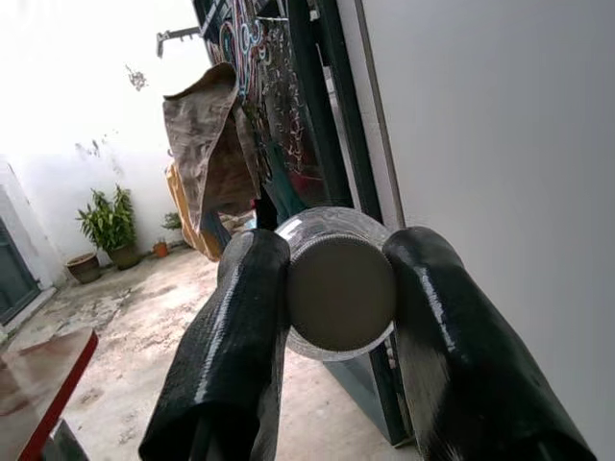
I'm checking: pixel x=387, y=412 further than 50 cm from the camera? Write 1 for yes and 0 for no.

1

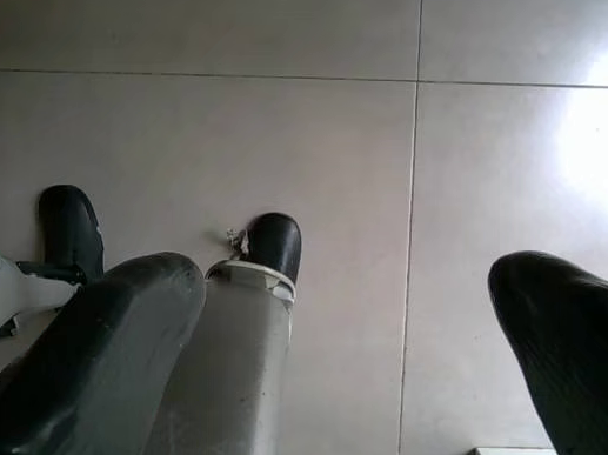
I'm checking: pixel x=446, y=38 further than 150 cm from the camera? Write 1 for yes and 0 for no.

0

